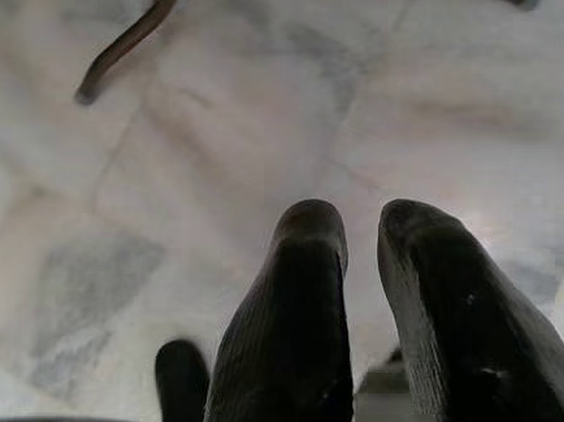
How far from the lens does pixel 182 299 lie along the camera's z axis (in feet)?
2.304

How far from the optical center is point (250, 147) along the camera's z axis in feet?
2.327

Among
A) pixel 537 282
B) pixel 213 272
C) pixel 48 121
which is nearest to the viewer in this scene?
pixel 537 282

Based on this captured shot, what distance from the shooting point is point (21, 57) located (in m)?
0.852

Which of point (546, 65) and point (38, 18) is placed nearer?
point (546, 65)

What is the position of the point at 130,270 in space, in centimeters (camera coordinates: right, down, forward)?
(-20.5, 8.0, 72.5)

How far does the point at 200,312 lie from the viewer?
69.4 centimetres

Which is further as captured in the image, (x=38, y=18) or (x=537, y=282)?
(x=38, y=18)

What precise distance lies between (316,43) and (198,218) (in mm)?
290

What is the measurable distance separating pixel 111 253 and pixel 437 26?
54.0cm

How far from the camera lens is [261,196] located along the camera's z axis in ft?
2.283

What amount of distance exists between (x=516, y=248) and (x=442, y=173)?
0.416 ft

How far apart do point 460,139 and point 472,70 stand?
3.68 inches

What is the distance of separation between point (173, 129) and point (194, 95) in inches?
2.23

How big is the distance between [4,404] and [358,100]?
0.637 metres

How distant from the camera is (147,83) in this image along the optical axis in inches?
30.40

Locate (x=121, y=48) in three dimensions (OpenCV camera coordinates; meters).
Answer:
(-0.203, -0.206, 0.659)

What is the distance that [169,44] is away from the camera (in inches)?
30.53

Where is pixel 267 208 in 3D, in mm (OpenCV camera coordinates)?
(-19, -4, 692)

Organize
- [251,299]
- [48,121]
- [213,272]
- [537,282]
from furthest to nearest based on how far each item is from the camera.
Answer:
[48,121], [213,272], [537,282], [251,299]

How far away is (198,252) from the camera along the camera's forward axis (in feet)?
2.313

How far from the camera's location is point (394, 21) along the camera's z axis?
2.253 feet

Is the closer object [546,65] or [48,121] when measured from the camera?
[546,65]
